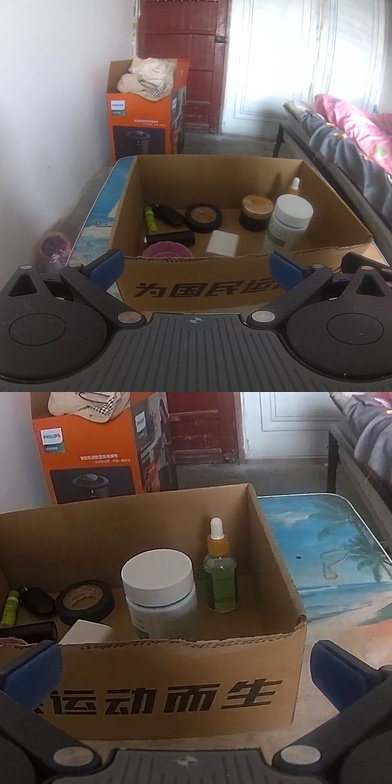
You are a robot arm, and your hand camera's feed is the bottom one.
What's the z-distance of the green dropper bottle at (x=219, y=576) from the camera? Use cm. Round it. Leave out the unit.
36
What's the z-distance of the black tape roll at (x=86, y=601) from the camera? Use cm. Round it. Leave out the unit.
40
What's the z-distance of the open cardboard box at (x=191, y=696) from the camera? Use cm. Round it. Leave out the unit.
23
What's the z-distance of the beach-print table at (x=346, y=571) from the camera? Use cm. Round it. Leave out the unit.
42
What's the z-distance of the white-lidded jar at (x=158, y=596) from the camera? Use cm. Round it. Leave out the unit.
26
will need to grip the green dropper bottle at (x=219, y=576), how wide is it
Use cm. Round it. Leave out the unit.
3
